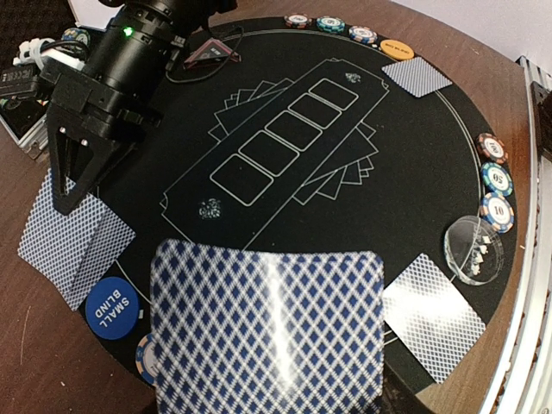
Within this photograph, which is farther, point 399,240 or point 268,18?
point 268,18

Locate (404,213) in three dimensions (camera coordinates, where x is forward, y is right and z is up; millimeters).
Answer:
(225, 100, 2)

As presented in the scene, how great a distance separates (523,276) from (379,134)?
19.6cm

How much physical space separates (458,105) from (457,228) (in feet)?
0.576

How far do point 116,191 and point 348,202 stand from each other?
203 millimetres

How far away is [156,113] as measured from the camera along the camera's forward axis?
19.8cm

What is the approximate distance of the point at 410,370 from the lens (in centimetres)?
17.1

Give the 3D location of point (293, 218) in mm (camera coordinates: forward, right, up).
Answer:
(222, 8, -2)

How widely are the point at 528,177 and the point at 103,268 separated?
17.34 inches

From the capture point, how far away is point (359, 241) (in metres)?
0.215

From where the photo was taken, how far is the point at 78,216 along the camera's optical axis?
0.205 m

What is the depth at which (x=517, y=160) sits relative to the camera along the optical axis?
262 millimetres

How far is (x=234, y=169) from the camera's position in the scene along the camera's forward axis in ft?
0.792

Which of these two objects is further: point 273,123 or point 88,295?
point 273,123

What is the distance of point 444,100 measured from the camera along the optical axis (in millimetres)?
294

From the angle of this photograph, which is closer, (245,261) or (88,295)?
(245,261)

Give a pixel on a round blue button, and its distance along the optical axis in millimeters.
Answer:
(112, 304), 185 millimeters

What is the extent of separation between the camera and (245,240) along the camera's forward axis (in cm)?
21.4
